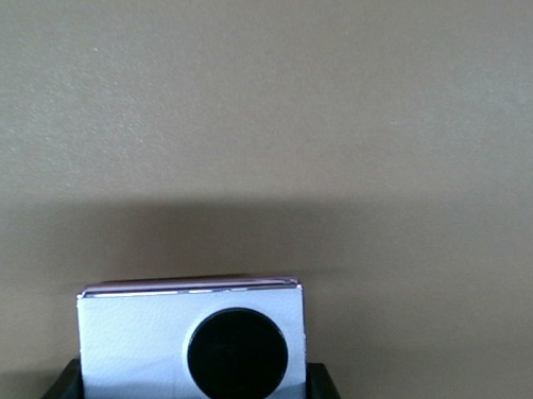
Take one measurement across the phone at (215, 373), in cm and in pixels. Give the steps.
True size ≈ 7.1 cm
Edge pixels: (83, 378), (305, 371)
Size in the image = √((305 − 83)² + (378 − 371)²) = 222 px
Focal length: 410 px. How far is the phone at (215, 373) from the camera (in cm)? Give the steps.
Distance = focal length × true size / size in the image = 410 × 7.1 / 222 = 13.1 cm
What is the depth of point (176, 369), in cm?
13.0
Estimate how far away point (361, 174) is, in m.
0.159
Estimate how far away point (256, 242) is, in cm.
15.6
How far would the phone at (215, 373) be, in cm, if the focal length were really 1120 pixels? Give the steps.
Distance = focal length × true size / size in the image = 1120 × 7.1 / 222 = 35.8 cm
